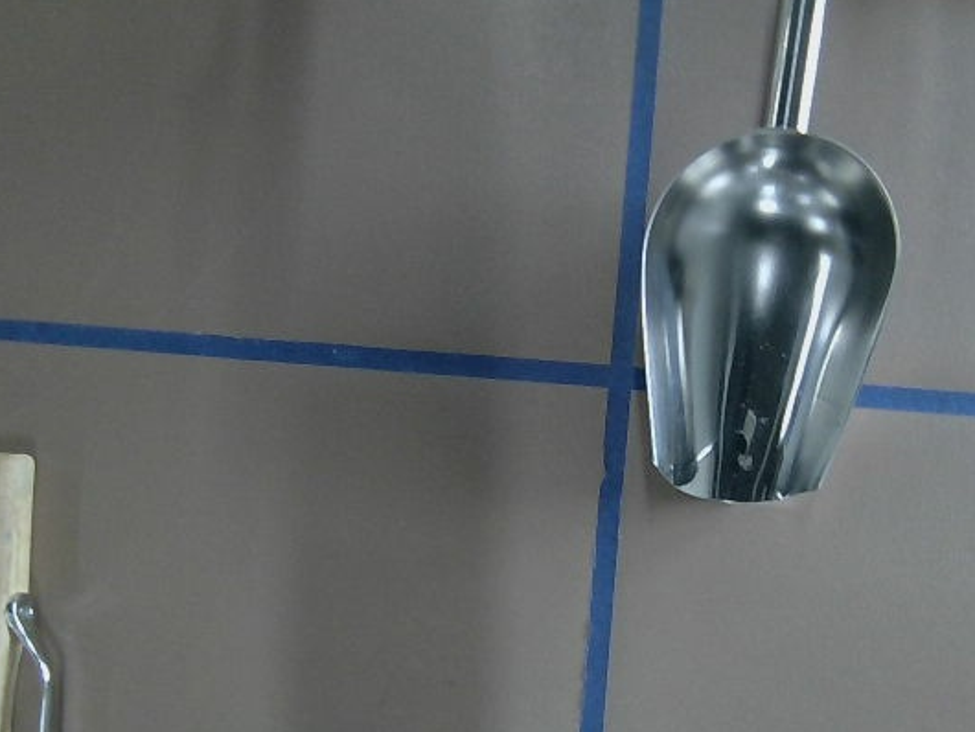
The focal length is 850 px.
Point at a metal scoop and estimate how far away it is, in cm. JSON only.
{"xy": [773, 232], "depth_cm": 33.1}
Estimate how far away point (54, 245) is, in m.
0.385
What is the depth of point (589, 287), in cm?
37.2
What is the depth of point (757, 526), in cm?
36.7
